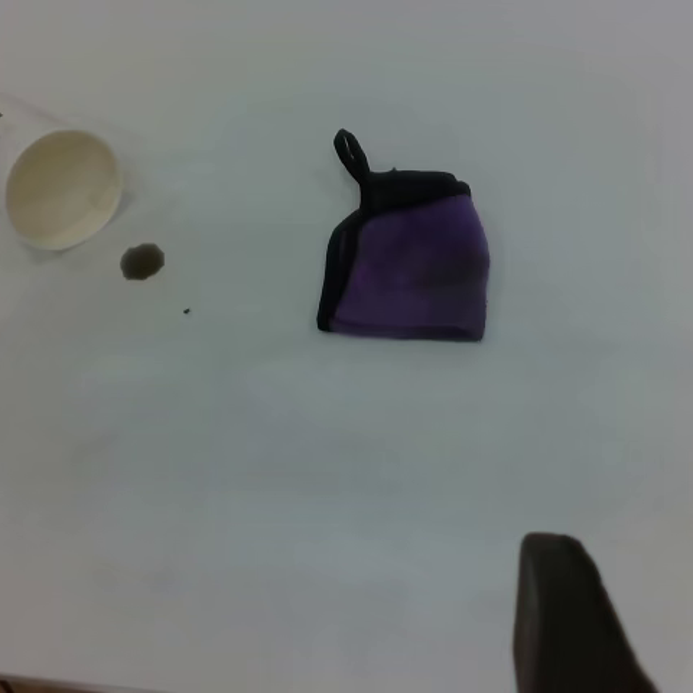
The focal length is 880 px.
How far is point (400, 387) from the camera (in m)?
0.543
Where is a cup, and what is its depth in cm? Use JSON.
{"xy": [51, 181], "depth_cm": 63.7}
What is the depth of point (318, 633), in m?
0.470
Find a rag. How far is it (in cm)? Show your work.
Position in the image: (412, 267)
Edge pixels: (333, 231), (487, 246)
Apparent span = √((487 − 333)² + (246 − 231)²) = 155 px
Real span ≈ 10.2 cm
Distance = focal length × real span ÷ apparent span = 880 × 10.2 ÷ 155 = 57.9 cm
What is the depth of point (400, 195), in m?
0.592
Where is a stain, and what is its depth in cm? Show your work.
Position in the image: (142, 262)
Edge pixels: (120, 262), (163, 262)
Apparent span = 163 − 120 = 43 px
Real span ≈ 3.1 cm
Distance = focal length × real span ÷ apparent span = 880 × 3.1 ÷ 43 = 63.4 cm
